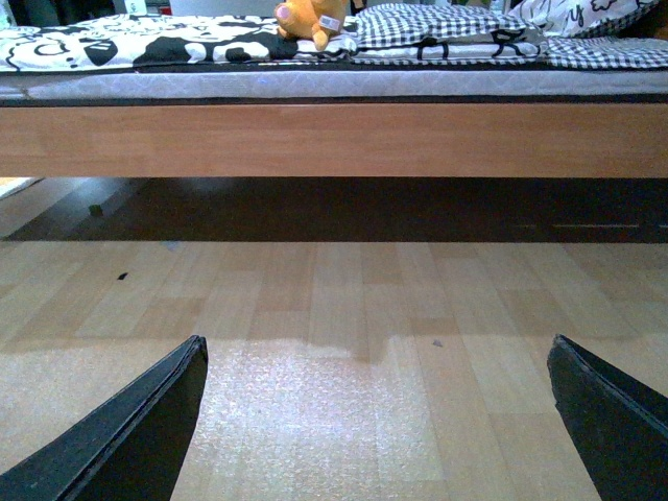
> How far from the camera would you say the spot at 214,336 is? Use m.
roughly 0.904 m
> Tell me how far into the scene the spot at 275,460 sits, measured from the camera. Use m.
roughly 0.647 m
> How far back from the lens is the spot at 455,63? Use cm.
roughly 93.2 cm
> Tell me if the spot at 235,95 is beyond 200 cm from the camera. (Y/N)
N
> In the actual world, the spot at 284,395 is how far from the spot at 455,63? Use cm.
roughly 80.0 cm
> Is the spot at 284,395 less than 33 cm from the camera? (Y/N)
N
